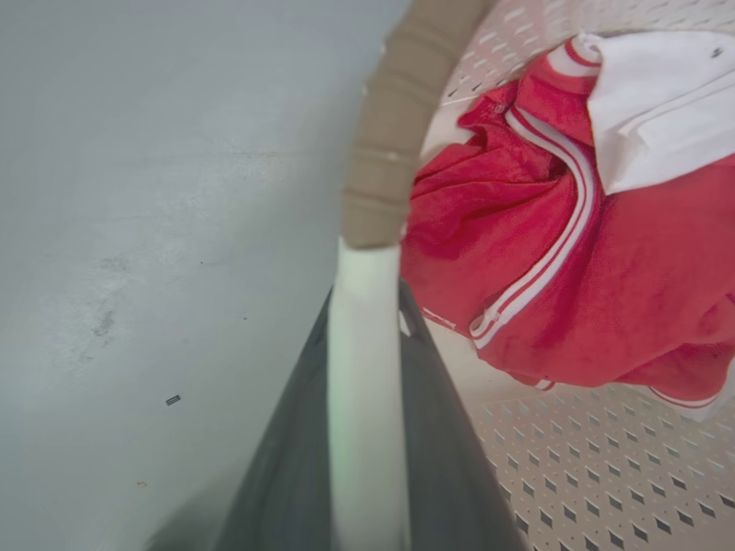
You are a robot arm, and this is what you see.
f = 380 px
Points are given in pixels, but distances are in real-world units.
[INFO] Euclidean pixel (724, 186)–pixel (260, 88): 240mm
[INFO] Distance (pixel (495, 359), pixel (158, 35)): 252mm
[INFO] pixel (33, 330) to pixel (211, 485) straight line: 154mm
